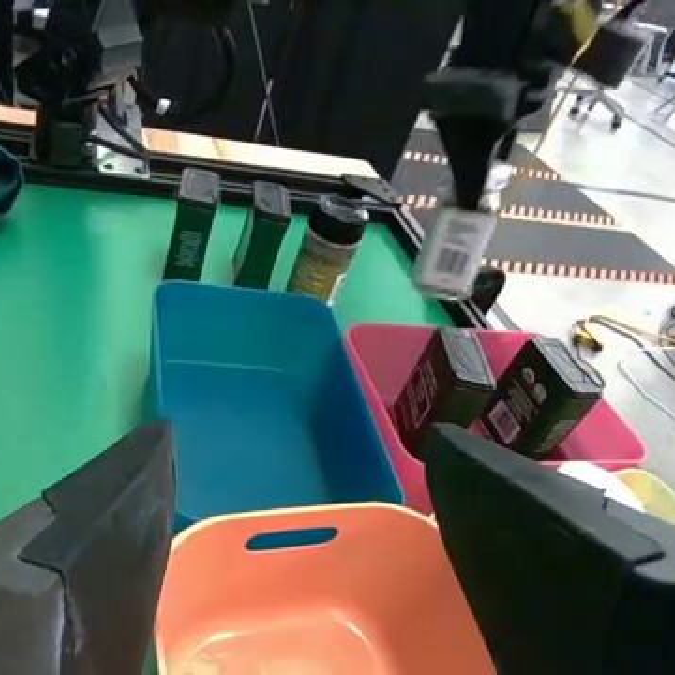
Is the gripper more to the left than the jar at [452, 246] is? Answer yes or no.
Yes.
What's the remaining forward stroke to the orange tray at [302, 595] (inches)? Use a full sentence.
Moving straight along its axis, the tool tip reaches the level of the orange tray at [302, 595] after 6.1in.
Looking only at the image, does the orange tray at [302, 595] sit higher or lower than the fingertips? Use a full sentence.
The orange tray at [302, 595] is lower in the image.
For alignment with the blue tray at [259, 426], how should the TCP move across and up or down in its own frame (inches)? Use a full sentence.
In the gripper's frame, pointing the fingers straight at the blue tray at [259, 426] calls for a shift of 0.2in left and 5.9in down.
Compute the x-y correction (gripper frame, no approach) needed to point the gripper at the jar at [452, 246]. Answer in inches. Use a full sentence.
The alignment correction needed for the jar at [452, 246] in gripper coordinates is 5.5in right and 1.5in down.
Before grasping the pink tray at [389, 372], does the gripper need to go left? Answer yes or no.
No.
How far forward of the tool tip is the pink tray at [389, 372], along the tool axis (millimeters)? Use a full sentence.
The fingertips would draw level with the pink tray at [389, 372] after a forward move of 325mm.
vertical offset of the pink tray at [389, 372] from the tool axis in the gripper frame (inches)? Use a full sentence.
The up/down offset of the pink tray at [389, 372] from the tool axis, in the gripper frame, is 5.0in down.
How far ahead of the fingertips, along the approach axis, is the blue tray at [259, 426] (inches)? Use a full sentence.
The axial distance from the jaws to the blue tray at [259, 426] is 11.1in.
